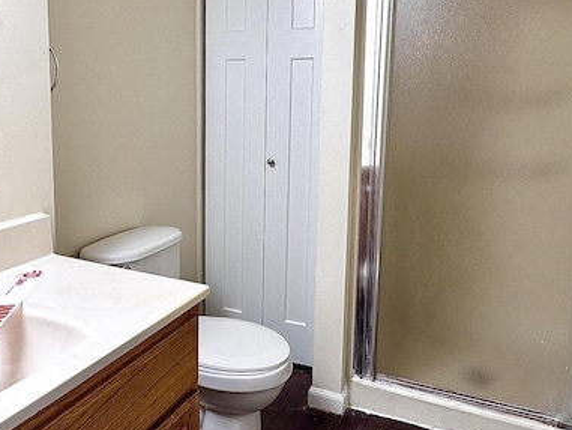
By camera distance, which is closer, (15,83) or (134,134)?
(15,83)

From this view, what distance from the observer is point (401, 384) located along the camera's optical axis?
228cm

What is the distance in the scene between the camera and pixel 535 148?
200cm

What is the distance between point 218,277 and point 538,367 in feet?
4.46

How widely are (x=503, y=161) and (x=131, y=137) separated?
1.38m

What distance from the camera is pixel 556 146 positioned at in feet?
6.47

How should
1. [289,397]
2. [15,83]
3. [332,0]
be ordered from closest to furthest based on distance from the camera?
1. [15,83]
2. [332,0]
3. [289,397]

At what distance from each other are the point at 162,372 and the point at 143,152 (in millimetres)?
1243

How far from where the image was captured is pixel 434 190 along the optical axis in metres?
2.13

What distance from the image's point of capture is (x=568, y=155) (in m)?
1.96

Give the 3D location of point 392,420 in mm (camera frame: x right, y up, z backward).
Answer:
(399, -784, -2262)

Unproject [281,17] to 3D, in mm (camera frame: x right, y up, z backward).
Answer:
(-21, 858, -2303)

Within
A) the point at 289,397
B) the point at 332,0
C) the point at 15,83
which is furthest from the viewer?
the point at 289,397

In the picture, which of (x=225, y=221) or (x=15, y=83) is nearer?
(x=15, y=83)

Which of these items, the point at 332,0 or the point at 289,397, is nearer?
the point at 332,0

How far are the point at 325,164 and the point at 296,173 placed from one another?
0.36 m

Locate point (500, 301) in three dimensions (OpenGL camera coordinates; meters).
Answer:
(0.77, -0.31, -2.15)

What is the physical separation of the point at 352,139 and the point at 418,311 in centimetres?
73

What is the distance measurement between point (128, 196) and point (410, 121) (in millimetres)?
1123

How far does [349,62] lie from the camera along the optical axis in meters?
1.96

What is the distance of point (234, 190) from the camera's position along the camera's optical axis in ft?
8.39

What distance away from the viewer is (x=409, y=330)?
2.26 meters

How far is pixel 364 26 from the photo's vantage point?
78.7 inches
